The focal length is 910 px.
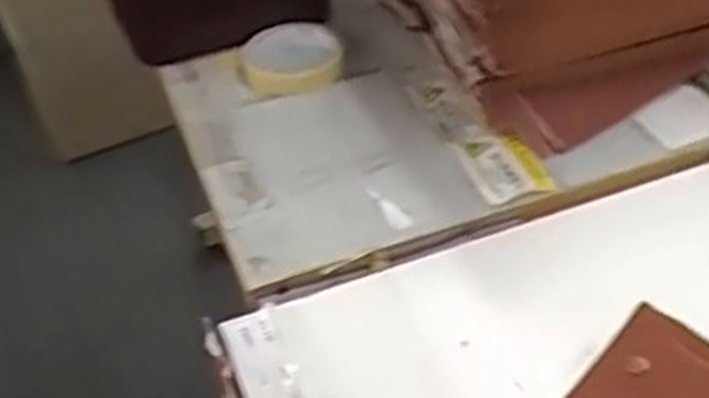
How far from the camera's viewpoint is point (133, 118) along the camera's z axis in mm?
1690

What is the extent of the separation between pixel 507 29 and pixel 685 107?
0.180 meters

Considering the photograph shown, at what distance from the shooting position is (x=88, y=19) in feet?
4.550

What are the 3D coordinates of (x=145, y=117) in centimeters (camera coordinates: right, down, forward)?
(-37.6, -14.4, 168.9)

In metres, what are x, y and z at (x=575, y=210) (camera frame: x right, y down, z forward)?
(0.167, 0.010, 0.682)

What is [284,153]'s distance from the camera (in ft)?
2.449

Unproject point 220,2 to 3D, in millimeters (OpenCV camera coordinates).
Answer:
(-118, -172, 839)

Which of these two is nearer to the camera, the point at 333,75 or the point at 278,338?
the point at 278,338

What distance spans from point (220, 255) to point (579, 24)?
1.008m

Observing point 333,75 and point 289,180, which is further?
point 333,75

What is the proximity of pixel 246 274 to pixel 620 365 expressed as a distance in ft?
0.872

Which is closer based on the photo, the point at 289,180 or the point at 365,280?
the point at 365,280

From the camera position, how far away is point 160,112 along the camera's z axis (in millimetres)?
1687

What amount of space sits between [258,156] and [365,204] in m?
0.109

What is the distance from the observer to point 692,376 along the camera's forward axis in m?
0.503

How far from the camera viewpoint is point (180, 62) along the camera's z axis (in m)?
0.853

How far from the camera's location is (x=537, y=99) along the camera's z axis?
73.5 cm

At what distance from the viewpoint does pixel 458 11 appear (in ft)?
2.319

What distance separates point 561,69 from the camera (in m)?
0.717

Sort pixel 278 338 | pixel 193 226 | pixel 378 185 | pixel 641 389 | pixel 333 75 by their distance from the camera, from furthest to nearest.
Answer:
pixel 193 226, pixel 333 75, pixel 378 185, pixel 278 338, pixel 641 389

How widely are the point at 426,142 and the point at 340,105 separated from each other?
0.094 meters

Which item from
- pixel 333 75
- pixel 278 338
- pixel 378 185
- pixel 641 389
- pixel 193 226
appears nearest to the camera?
pixel 641 389

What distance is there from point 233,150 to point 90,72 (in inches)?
33.55
